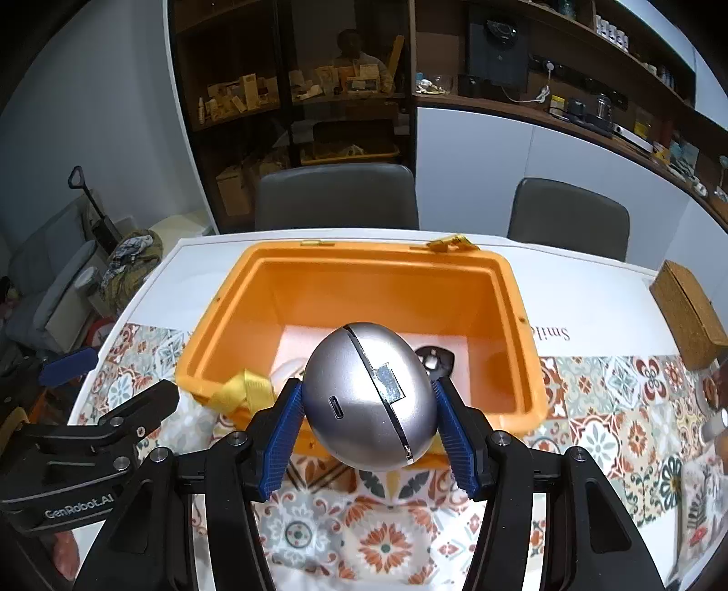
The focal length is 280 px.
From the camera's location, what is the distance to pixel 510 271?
0.26m

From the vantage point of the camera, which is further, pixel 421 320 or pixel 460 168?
pixel 460 168

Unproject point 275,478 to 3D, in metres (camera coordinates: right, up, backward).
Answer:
(-0.027, -0.048, -0.068)

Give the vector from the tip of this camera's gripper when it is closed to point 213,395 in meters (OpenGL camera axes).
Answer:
(-0.115, -0.024, -0.049)

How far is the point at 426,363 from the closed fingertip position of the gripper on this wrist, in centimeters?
19.9

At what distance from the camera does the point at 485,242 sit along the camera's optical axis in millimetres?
538

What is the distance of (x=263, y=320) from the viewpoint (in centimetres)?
32.9

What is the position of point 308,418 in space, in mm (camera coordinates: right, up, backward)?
(-24, -43, -107)

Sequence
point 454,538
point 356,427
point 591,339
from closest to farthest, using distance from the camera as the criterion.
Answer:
point 356,427, point 454,538, point 591,339

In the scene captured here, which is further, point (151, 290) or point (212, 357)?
point (151, 290)

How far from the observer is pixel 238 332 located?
0.890 feet

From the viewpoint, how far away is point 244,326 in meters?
0.28

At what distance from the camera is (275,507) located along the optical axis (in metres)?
0.24

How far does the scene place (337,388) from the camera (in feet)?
0.33

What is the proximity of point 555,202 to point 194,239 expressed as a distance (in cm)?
88.9

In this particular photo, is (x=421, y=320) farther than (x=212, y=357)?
Yes

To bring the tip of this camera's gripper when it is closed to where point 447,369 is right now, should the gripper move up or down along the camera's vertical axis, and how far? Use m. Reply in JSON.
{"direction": "down", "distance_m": 0.028}

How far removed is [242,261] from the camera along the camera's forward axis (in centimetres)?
29.0

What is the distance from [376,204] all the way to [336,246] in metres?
0.35

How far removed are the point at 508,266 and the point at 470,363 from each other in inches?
5.24

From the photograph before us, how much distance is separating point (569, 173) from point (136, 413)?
3.910ft

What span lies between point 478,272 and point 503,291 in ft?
0.13

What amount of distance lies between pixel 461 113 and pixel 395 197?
1.360ft

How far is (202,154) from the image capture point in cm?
85.7

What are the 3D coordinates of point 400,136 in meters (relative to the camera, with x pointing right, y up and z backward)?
(0.153, 0.835, -1.131)

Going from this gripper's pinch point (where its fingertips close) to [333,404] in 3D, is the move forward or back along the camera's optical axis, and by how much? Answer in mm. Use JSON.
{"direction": "back", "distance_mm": 32}

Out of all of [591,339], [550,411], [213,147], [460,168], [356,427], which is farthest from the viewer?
[213,147]
